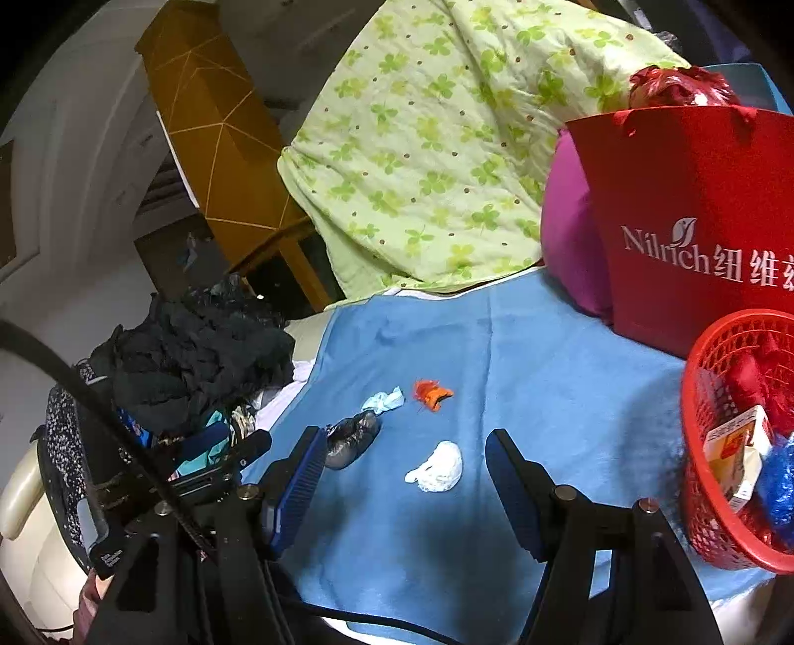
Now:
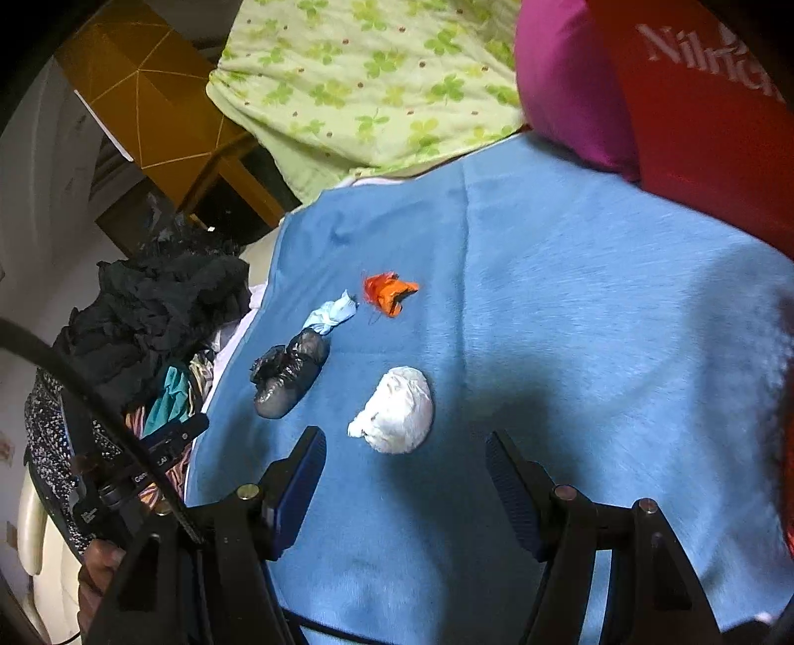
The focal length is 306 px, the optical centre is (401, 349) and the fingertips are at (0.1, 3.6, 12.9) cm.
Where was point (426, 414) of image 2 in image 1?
[459, 469]
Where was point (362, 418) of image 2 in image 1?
[416, 471]
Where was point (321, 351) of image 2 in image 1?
[376, 426]
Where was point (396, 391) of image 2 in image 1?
[444, 454]
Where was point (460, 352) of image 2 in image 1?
[481, 437]
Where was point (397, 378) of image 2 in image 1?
[445, 447]
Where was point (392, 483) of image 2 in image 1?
[433, 510]
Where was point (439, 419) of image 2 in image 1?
[466, 474]
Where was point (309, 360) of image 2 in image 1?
[368, 432]
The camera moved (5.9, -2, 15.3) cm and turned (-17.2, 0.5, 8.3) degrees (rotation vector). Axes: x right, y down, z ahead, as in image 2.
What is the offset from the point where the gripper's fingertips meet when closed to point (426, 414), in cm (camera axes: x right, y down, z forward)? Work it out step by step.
In image 1: (459, 469)
Lens distortion: too large to triangulate
Depth by eye ~ 20.2 cm
Right of the camera = (x - centre x) * depth / focal length = (426 - 401) * 20.2 / 306 = 1.7 cm
Down from the camera = (y - centre y) * depth / focal length = (414 - 349) * 20.2 / 306 = 4.3 cm
From the fingertips = (right, down, depth) - fingertips = (1.7, 4.3, 20.2) - (0.1, 3.6, 12.9) = (1.6, 0.7, 7.3) cm
Between the fingers? no
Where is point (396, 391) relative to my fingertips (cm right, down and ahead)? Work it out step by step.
In image 1: (444, 454)
Lens distortion: too large to triangulate
Depth by eye ~ 19.8 cm
Right of the camera = (x - centre x) * depth / focal length = (396 - 401) * 19.8 / 306 = -0.3 cm
Down from the camera = (y - centre y) * depth / focal length = (391 - 349) * 19.8 / 306 = 2.7 cm
From the fingertips = (right, down, depth) - fingertips = (-0.3, 2.7, 19.8) - (0.1, 3.6, 12.9) = (-0.4, -0.9, 6.9) cm
Between the fingers? no
